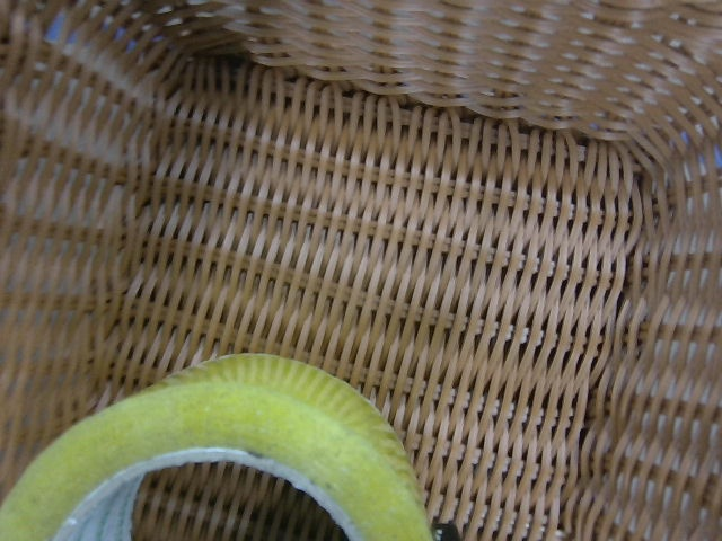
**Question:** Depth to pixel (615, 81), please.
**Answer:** 15.9 centimeters

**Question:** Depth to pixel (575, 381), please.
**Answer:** 18.5 centimeters

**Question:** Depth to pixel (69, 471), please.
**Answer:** 11.5 centimeters

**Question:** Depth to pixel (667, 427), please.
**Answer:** 15.6 centimeters

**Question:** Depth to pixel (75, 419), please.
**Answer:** 18.7 centimeters

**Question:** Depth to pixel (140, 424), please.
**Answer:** 12.0 centimeters

